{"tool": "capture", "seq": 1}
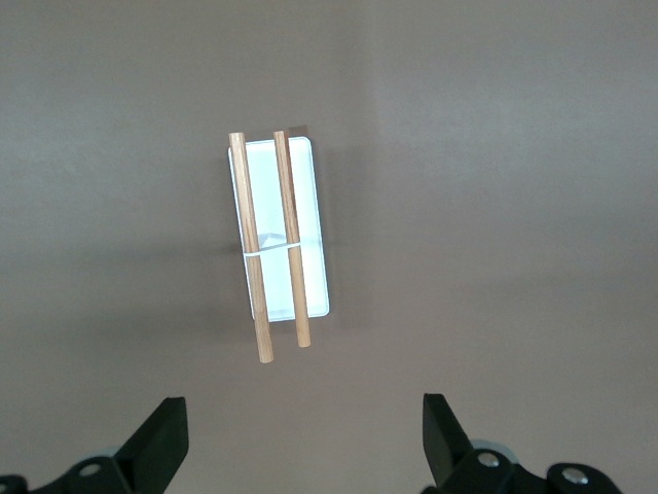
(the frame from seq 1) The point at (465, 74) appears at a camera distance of 50.4 centimetres.
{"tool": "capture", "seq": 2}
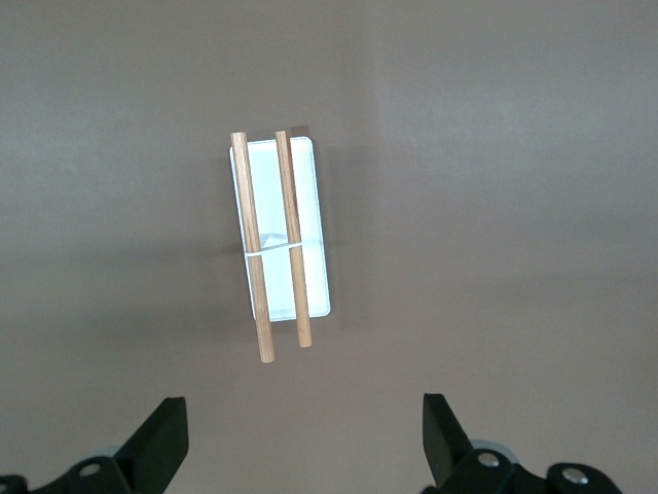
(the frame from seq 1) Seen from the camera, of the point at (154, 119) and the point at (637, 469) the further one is the point at (637, 469).
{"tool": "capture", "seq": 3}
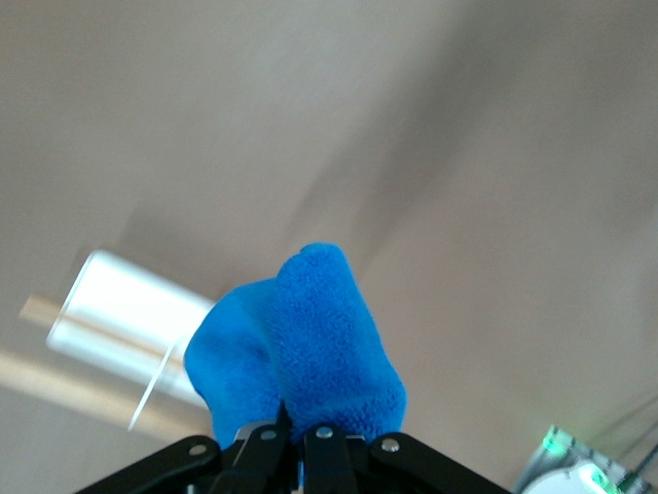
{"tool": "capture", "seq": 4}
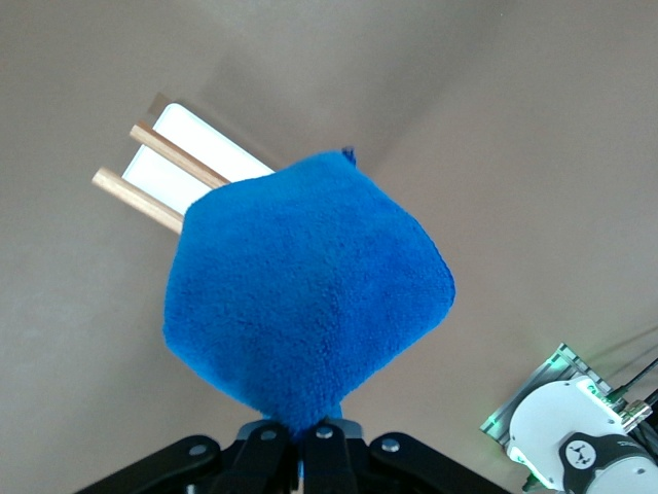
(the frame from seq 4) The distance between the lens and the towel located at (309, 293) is 14.3 centimetres.
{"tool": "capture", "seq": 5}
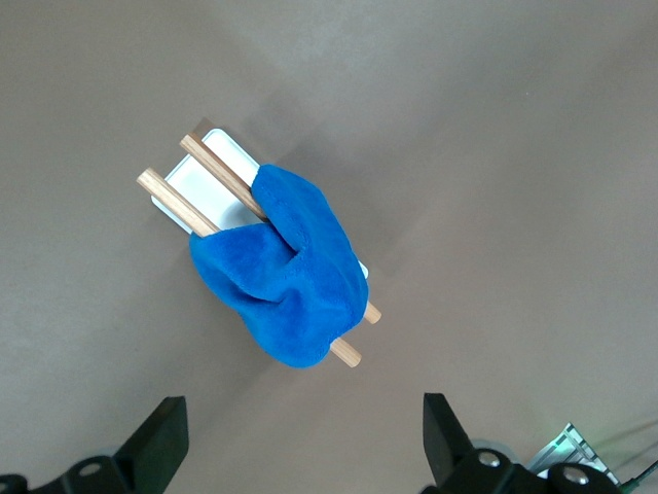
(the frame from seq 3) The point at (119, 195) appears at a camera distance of 42.6 centimetres.
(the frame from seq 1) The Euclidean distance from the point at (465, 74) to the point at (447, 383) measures 42.5 centimetres.
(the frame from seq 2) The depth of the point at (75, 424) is 56.8 centimetres.
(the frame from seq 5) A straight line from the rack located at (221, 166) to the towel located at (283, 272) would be 10.9 centimetres long.
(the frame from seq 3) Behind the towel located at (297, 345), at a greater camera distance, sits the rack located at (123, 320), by 29.3 centimetres.
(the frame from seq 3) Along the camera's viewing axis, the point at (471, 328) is 52.5 centimetres out.
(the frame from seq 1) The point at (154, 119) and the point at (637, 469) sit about 87.5 centimetres from each other.
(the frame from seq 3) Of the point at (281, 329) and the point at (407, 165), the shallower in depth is the point at (281, 329).
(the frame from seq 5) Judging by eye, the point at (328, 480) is 52.6 centimetres from the camera.
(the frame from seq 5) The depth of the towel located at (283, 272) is 28.7 centimetres.
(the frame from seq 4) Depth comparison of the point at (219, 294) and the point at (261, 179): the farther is the point at (261, 179).
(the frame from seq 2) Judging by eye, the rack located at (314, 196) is 51.8 centimetres from the camera.
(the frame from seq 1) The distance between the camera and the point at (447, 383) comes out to 58.2 centimetres.
